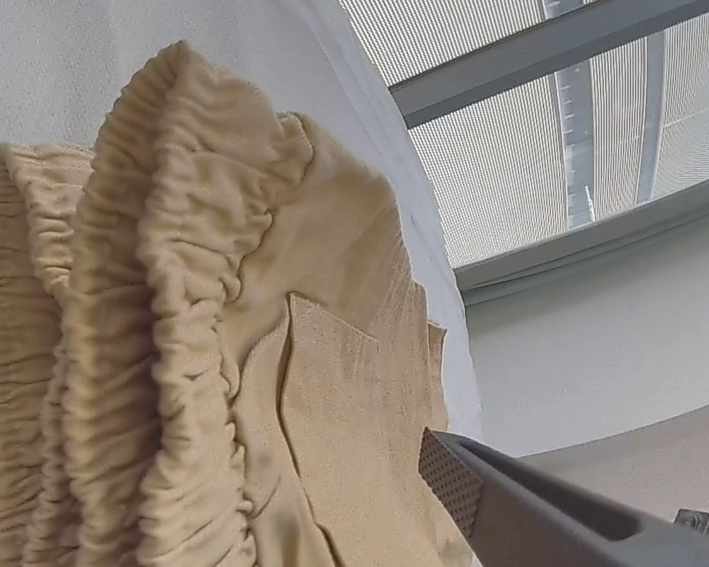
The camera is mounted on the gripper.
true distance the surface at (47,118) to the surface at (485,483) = 0.13 m.
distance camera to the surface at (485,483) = 0.09 m.
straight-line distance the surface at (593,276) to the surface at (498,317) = 0.48 m.
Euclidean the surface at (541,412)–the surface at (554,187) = 0.94 m.
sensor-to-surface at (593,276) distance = 2.06 m.
